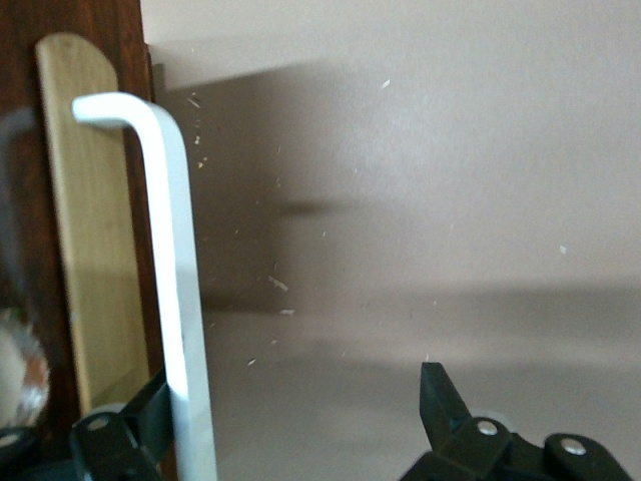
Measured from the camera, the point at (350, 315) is 272 millimeters away.
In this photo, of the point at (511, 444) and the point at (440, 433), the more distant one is the point at (440, 433).
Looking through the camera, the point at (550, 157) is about 224 millimeters away.
